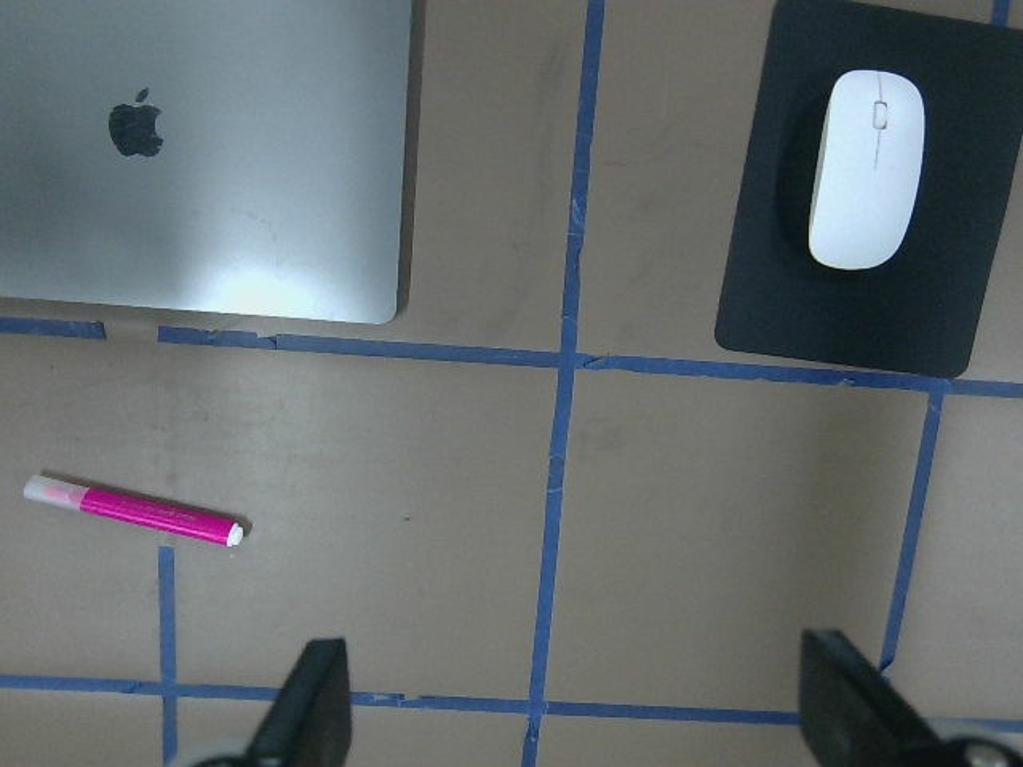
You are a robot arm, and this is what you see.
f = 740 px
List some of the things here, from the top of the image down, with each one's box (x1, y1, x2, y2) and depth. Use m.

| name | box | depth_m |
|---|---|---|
| black mouse pad | [716, 0, 1023, 377] | 0.461 |
| silver laptop | [0, 0, 412, 323] | 0.425 |
| white computer mouse | [809, 70, 925, 270] | 0.420 |
| pink marker | [24, 475, 243, 546] | 0.465 |

